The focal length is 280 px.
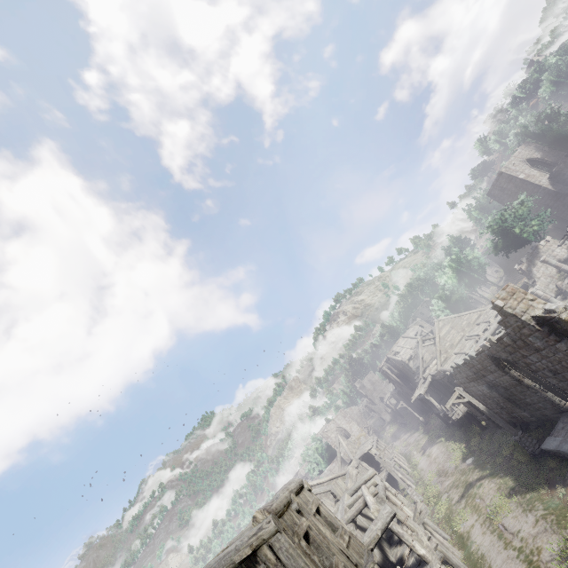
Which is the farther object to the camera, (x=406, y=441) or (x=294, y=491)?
(x=406, y=441)

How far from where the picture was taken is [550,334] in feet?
37.0

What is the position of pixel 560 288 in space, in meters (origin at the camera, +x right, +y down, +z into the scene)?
(24.02, 0.42, 24.67)

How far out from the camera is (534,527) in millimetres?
12094

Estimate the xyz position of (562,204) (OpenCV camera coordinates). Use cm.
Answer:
(3084, -881, 3148)

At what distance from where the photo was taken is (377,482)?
57.7ft

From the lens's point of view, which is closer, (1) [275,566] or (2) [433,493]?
(1) [275,566]

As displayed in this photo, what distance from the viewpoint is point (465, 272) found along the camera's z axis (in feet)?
133

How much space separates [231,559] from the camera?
6441 mm

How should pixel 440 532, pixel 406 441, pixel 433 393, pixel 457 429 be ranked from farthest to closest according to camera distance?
pixel 406 441 → pixel 433 393 → pixel 457 429 → pixel 440 532

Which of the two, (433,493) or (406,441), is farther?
(406,441)

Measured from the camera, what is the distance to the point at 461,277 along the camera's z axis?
40312mm

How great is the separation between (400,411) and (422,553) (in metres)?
66.5

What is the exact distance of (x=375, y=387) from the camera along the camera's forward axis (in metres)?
77.7

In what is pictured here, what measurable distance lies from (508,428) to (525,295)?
907 centimetres

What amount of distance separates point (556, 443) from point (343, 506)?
11845 mm

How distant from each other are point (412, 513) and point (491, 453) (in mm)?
8495

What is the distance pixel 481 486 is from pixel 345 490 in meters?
8.61

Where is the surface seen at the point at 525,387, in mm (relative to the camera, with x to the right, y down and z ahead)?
(13405, 5731, 15742)

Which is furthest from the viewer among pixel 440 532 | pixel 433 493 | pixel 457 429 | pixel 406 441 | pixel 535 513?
pixel 406 441

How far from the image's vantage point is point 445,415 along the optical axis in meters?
30.8

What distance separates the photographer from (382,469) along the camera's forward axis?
3406cm

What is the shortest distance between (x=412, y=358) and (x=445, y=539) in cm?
2720
